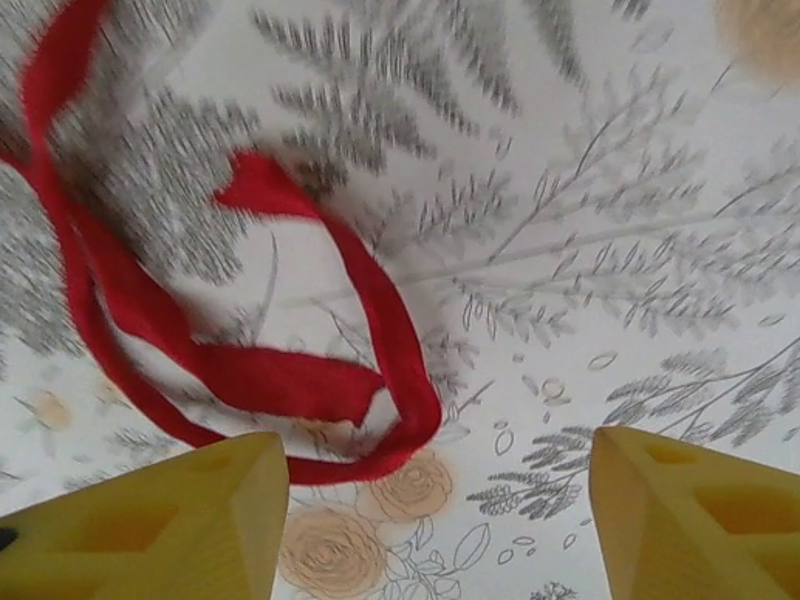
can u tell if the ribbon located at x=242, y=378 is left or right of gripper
left

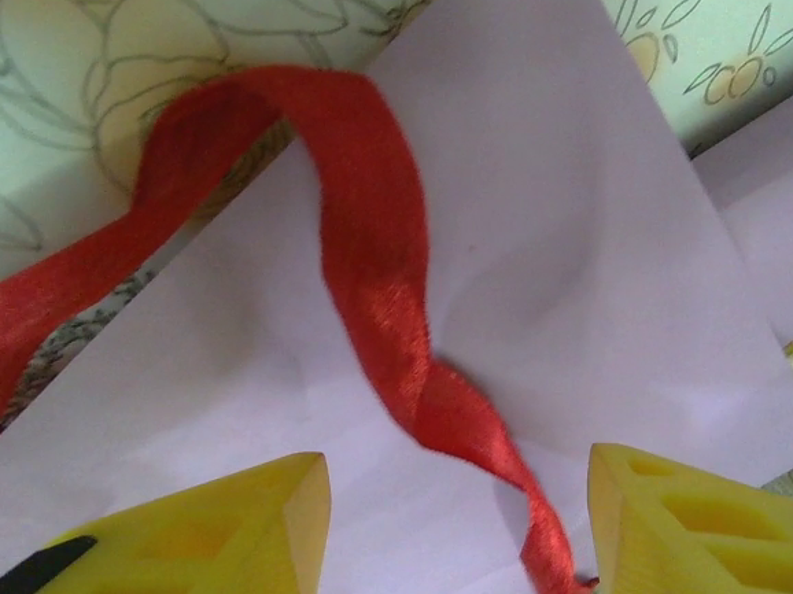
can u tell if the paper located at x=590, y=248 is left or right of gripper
right

